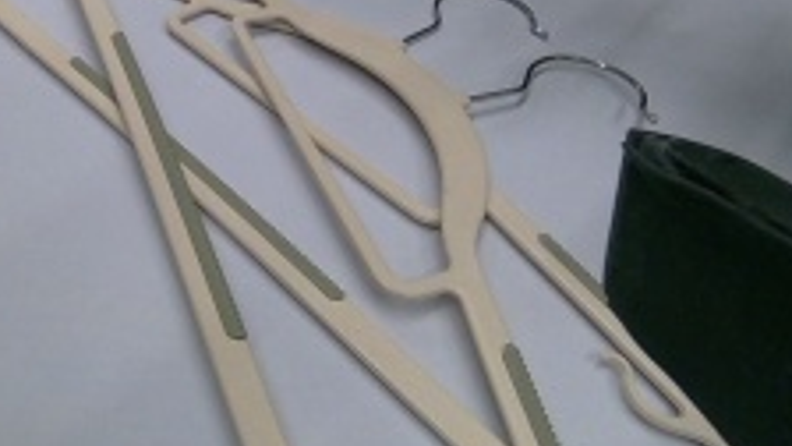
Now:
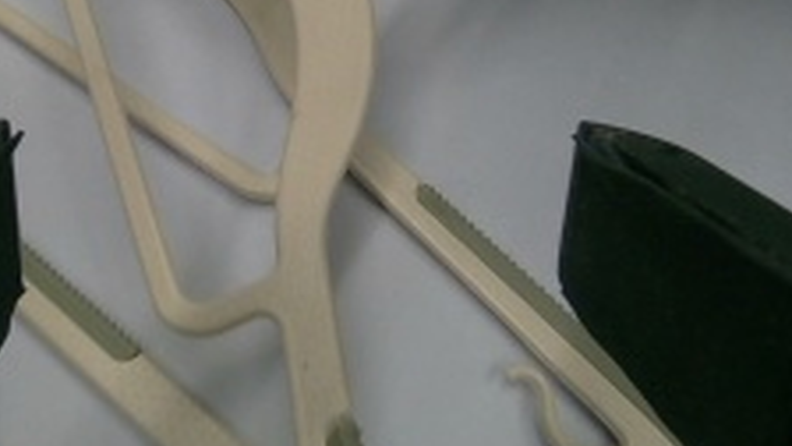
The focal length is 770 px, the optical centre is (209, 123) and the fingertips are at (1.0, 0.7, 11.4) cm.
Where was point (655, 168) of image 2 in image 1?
[715, 178]
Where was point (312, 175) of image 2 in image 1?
[463, 214]
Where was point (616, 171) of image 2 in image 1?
[672, 181]
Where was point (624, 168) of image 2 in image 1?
[680, 177]
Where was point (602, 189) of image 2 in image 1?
[655, 198]
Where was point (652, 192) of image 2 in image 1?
[714, 203]
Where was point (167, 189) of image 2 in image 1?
[364, 205]
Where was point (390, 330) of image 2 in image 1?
[519, 318]
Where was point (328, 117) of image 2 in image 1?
[467, 181]
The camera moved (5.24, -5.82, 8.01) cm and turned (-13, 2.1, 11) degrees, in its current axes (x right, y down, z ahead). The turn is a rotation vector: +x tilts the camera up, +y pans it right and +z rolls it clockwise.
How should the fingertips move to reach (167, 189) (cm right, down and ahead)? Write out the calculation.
Same point in image 1: (364, 205)
Lens distortion: small
Corrected for the turn = (364, 205) rotated by (13, -2.1, -11) degrees = (332, 2)
Shift in y = 2 − 189 = -187 px
Pixels from centre = 2 − 123 = -121 px
Depth = (focal length × move down − pixels from centre × move ahead) ÷ shift = (770 × (-5.82) − (-121) × 8.01) ÷ (-187) = (-4481.4 − (-969.21)) ÷ (-187) = -3512.19 ÷ (-187) = 18.8 cm
Right of the camera = (x − centre x) × depth ÷ focal length = (167 − 209) × 18.8 ÷ 770 = -1.0 cm
Down from the camera = (y − centre y) × depth ÷ focal length = (189 − 123) × 18.8 ÷ 770 = 1.6 cm
Offset = (right, down, depth) − fingertips = (-1.0, 1.6, 18.8) − (1.0, 0.7, 11.4) = (-2.0, 0.9, 7.4) cm
Would closing now pinch that exact spot? no
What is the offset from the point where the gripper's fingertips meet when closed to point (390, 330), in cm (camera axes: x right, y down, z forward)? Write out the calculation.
Same point in image 1: (519, 318)
Lens distortion: small
Corrected for the turn = (519, 318) rotated by (13, -2.1, -11) degrees = (494, 82)
Shift in y = 82 − 330 = -248 px
Pixels from centre = 82 − 123 = -41 px
Depth = (focal length × move down − pixels from centre × move ahead) ÷ shift = (770 × (-5.82) − (-41) × 8.01) ÷ (-248) = (-4481.4 − (-328.41)) ÷ (-248) = -4152.99 ÷ (-248) = 16.7 cm
Right of the camera = (x − centre x) × depth ÷ focal length = (390 − 209) × 16.7 ÷ 770 = 3.9 cm
Down from the camera = (y − centre y) × depth ÷ focal length = (330 − 123) × 16.7 ÷ 770 = 4.5 cm
Offset = (right, down, depth) − fingertips = (3.9, 4.5, 16.7) − (1.0, 0.7, 11.4) = (2.9, 3.8, 5.3) cm
Would closing now pinch that exact spot? no
